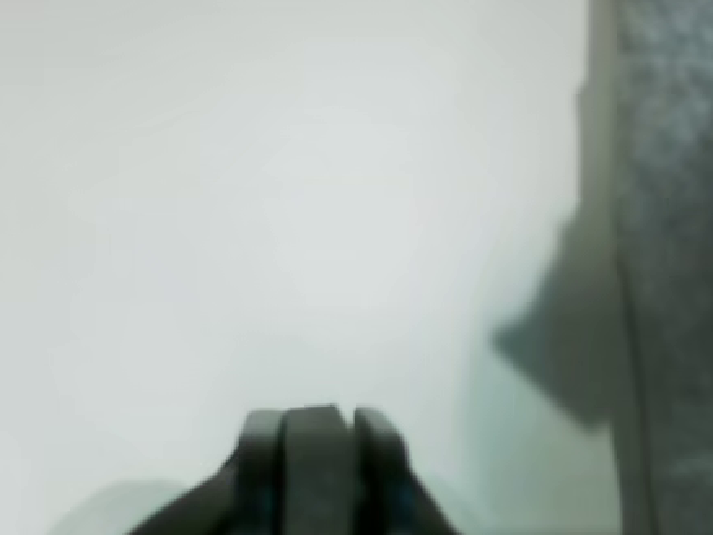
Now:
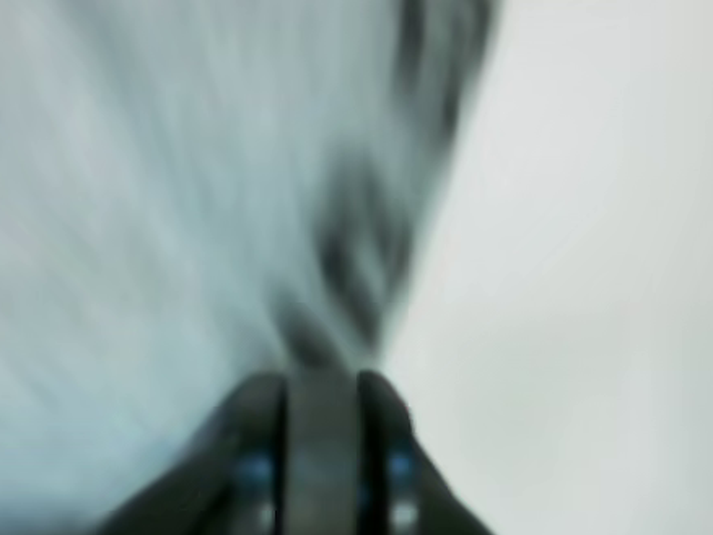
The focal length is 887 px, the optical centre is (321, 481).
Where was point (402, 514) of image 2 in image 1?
on the gripper
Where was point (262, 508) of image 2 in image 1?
on the gripper
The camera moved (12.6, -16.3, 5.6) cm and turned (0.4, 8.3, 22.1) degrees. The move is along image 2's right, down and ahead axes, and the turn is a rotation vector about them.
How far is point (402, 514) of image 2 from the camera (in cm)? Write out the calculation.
Match in image 1: it moves with the camera, so can't triangulate
Estimated depth ~ 9.3 cm
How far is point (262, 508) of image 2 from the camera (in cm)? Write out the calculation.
Match in image 1: it moves with the camera, so can't triangulate
Estimated depth ~ 9.6 cm
